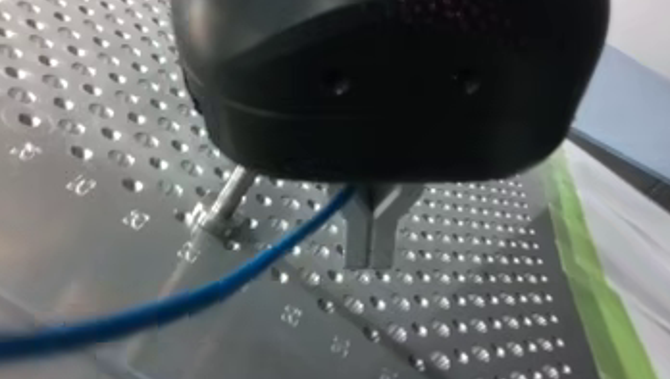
whats closer to the camera the point at (210, 226) or the point at (151, 116)
the point at (210, 226)

Please identify which of the thin upright post near (230, 204) and the point at (110, 66) is nearest the camera.
the thin upright post near (230, 204)

Seen from the camera, which is farther off, the point at (570, 372) or the point at (570, 177)?
the point at (570, 177)

From where the camera stands, is the point at (10, 337) or the point at (316, 258) closer?
the point at (10, 337)

distance from the thin upright post near (230, 204) to the point at (316, 258) (meters)?
approx. 0.043 metres

